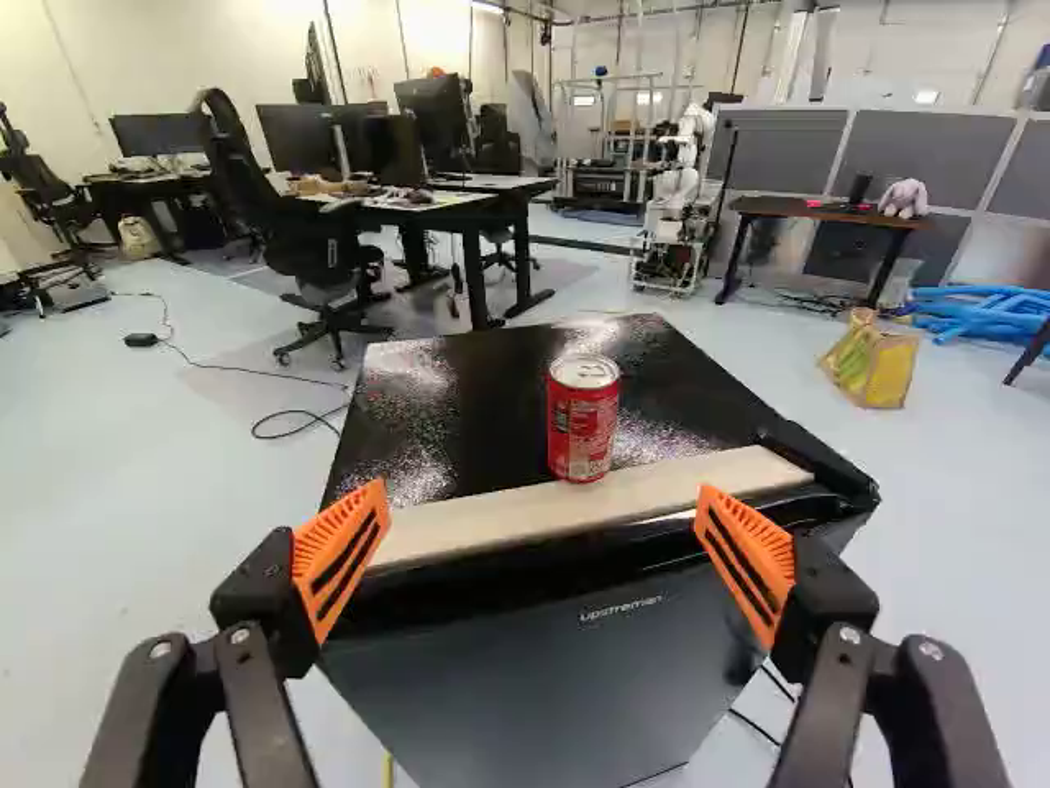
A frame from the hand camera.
distant one of the pale strip, the plush toy ... the plush toy
the yellow bag distance from viewpoint ... 174 centimeters
the yellow bag width estimate ... 39 centimeters
deeper of the fridge and the desk ... the desk
